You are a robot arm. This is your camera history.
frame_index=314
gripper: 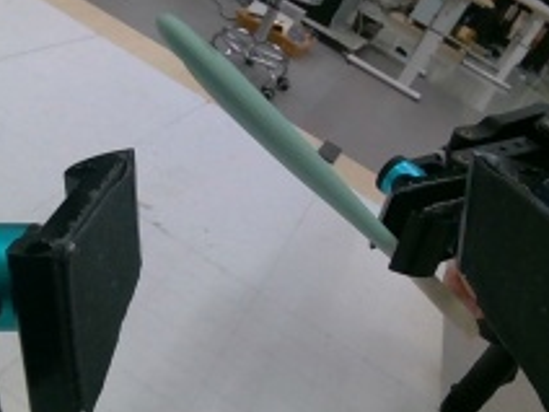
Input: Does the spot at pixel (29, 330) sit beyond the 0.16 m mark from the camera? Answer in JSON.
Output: {"estimate": false}
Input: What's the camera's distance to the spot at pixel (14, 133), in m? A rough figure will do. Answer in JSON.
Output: {"estimate_m": 0.34}
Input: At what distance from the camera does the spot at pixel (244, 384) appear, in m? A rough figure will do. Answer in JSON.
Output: {"estimate_m": 0.28}
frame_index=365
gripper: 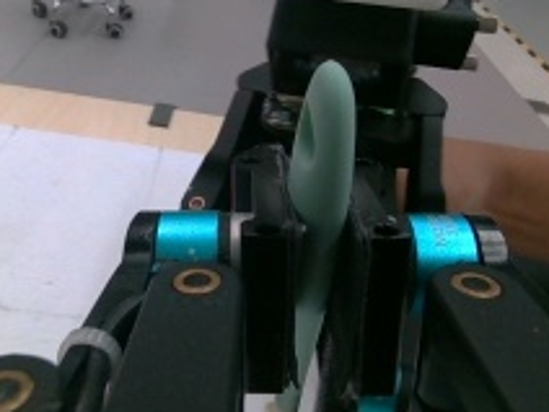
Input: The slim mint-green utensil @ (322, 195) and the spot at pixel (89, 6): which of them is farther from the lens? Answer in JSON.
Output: {"estimate": "spot at pixel (89, 6)"}
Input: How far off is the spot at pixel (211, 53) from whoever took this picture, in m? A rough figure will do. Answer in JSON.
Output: {"estimate_m": 2.22}
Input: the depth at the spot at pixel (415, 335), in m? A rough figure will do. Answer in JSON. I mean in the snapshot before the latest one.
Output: {"estimate_m": 0.37}
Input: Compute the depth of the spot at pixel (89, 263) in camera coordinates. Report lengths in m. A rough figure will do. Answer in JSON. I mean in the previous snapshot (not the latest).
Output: {"estimate_m": 0.07}
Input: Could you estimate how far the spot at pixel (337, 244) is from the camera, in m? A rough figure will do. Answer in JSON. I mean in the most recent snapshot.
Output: {"estimate_m": 0.09}
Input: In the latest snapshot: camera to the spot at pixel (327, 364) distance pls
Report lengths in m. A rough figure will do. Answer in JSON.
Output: {"estimate_m": 0.09}
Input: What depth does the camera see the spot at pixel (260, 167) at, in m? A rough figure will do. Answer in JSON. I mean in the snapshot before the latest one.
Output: {"estimate_m": 0.45}
